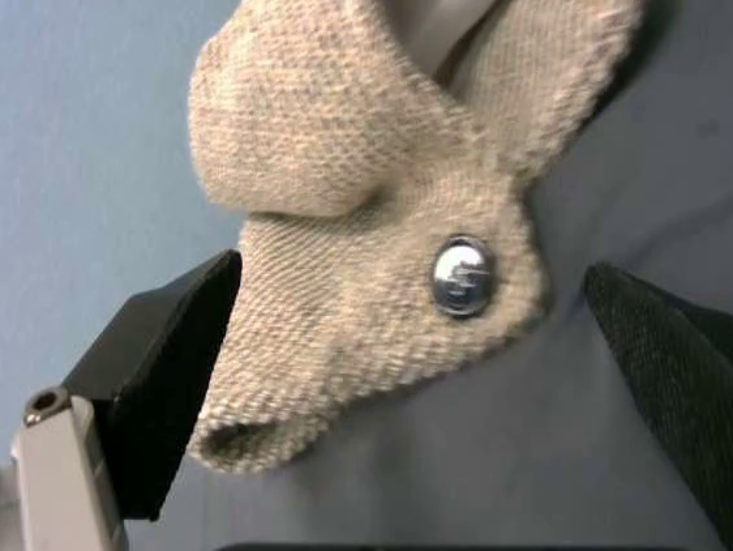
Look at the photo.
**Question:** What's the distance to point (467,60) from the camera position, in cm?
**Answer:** Roughly 17.1 cm.

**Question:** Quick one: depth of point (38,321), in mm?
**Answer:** Roughly 384 mm.

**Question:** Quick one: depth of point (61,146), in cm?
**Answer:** Roughly 38.9 cm.

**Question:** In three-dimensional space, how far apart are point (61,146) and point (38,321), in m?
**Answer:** Roughly 0.122 m.

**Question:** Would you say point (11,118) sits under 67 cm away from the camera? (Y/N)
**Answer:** Y.

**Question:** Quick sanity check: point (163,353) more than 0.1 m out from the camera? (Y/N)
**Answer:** N.

